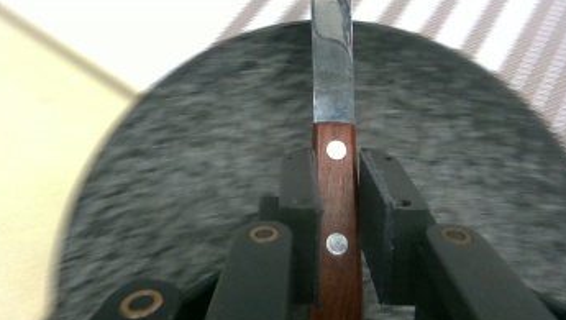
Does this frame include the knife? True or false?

true

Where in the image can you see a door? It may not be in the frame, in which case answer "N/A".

N/A

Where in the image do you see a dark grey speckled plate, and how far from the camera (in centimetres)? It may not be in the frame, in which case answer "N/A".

<204, 176>, 15.1 cm

